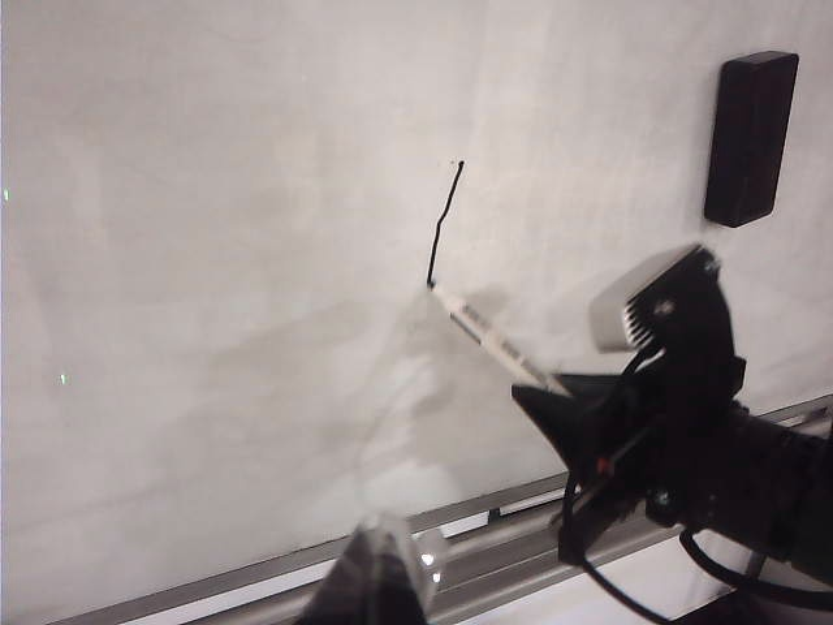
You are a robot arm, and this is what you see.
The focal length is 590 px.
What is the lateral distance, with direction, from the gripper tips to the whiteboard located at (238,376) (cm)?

left 10.3 cm

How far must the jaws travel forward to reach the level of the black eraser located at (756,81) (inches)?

about 11.7 in

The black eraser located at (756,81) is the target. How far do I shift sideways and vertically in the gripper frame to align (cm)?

right 23.8 cm and up 13.3 cm

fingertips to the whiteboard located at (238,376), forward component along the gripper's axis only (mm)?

about 145 mm

